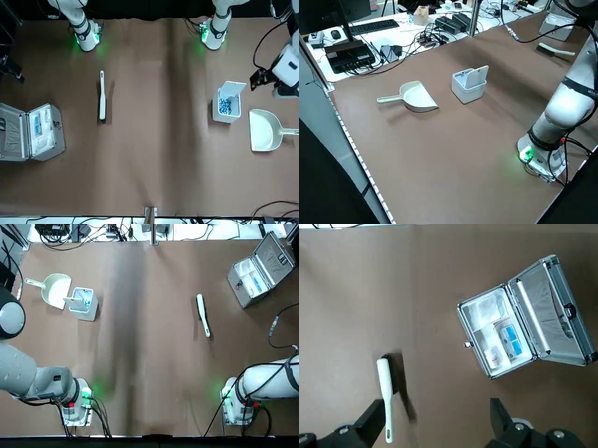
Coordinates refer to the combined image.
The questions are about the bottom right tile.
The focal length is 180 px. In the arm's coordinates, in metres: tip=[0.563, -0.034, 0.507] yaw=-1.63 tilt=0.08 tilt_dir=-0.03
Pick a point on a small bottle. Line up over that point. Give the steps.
Small bottle: at (491, 357)
Going straight down, the gripper lands at: (447, 347)
Offset right in the picture ≈ 0.136 m
Offset up in the picture ≈ -0.023 m
Picture right, in the arm's axes = (cos(yaw), sin(yaw)) = (cos(-1.63), sin(-1.63)) = (-0.059, -0.998)
Picture up, in the arm's axes = (-sin(yaw), cos(yaw)) = (0.998, -0.059)
Move = offset right × picture right + offset up × picture up = 0.136 × (-0.059, -0.998) + (-0.023) × (0.998, -0.059) = (-0.031, -0.134) m
New position = tip + move = (0.563, -0.034) + (-0.031, -0.134) = (0.532, -0.168) m
Distance to move = √((-0.031)² + (-0.134)²) = 0.138 m
Lined up before the move (within 0.02 m)? 0.138 ≥ 0.02, so no
